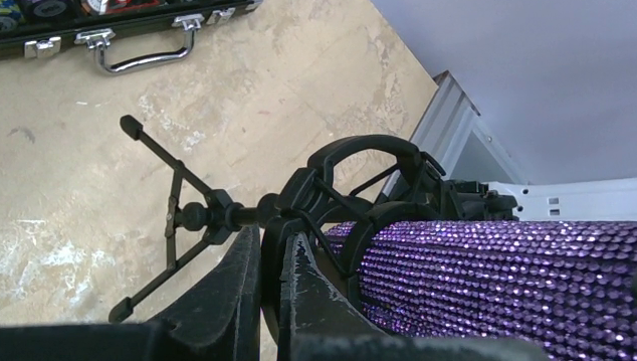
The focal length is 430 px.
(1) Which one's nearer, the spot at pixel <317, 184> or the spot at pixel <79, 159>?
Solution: the spot at pixel <317, 184>
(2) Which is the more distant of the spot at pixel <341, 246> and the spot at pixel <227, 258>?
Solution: the spot at pixel <341, 246>
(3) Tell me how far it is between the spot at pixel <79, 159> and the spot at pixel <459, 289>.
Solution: about 370 millimeters
